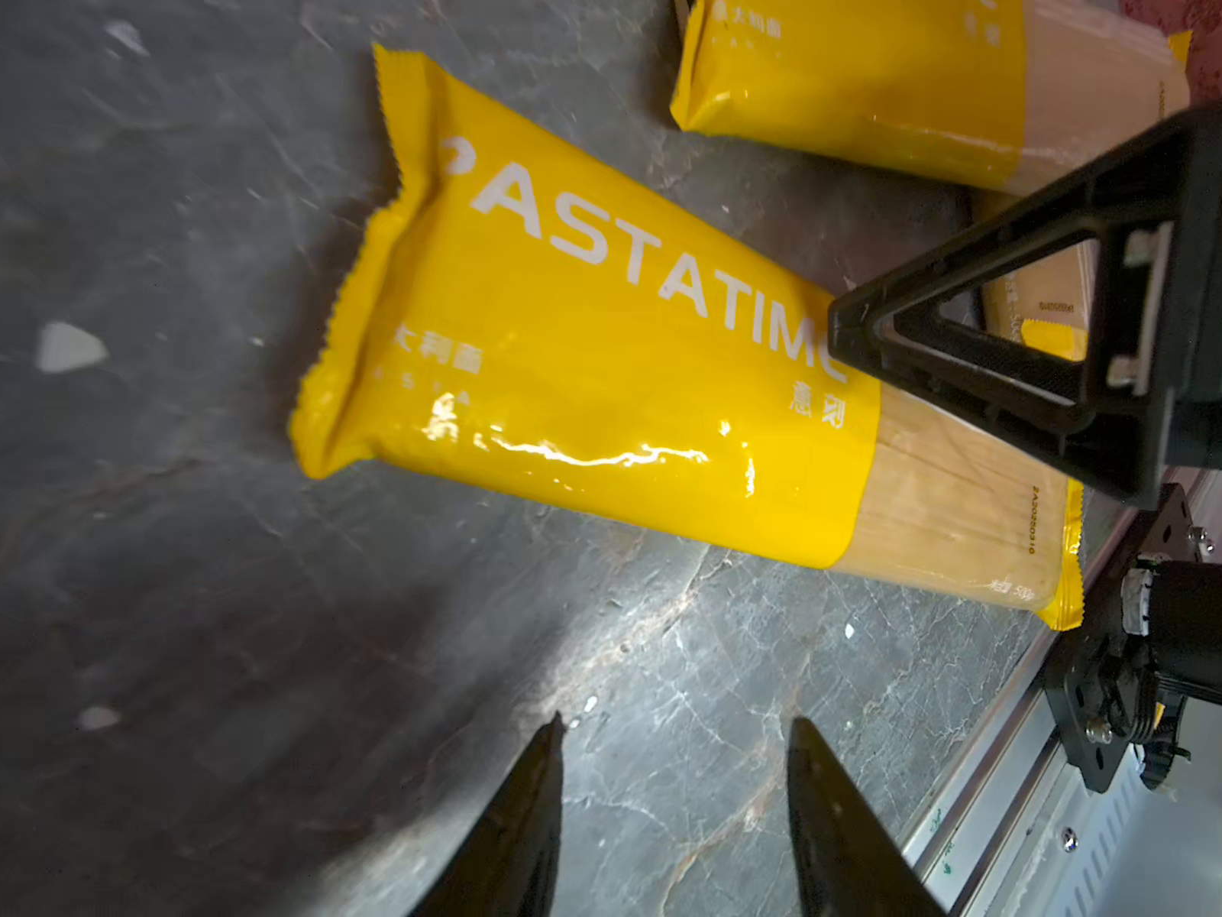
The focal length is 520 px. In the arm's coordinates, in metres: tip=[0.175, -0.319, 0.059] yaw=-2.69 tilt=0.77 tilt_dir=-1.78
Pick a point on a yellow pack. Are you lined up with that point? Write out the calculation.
Yellow pack: pixel (570, 351)
Going straight down, the gripper lands at: (573, 680)
Offset right in the picture ≈ -0.011 m
Offset up in the picture ≈ 0.075 m
Picture right, in the arm's axes = (cos(yaw), sin(yaw)) = (cos(-2.69), sin(-2.69)) = (-0.900, -0.436)
Picture up, in the arm's axes = (-sin(yaw), cos(yaw)) = (0.436, -0.900)
Move = offset right · picture right + offset up · picture up = -0.011 · (-0.900, -0.436) + 0.075 · (0.436, -0.900) = (0.043, -0.063) m
Target = tip + move = (0.175, -0.319) + (0.043, -0.063) = (0.218, -0.382) m
Length of the move = √(0.043² + (-0.063)²) = 0.076 m
Lined up (within 0.02 m)? 0.076 ≥ 0.02, so no
